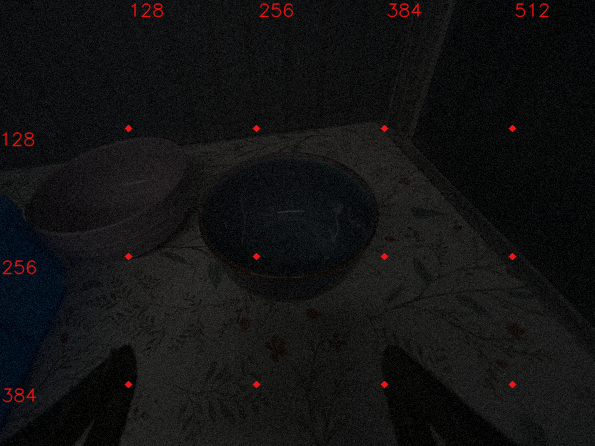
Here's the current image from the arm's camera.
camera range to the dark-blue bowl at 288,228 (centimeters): 26.7
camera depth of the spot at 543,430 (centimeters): 17.1
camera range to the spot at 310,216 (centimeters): 26.9
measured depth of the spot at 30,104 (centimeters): 34.2
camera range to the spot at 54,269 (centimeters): 20.0
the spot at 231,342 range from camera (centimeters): 19.3
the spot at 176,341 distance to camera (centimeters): 19.1
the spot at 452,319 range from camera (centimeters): 21.4
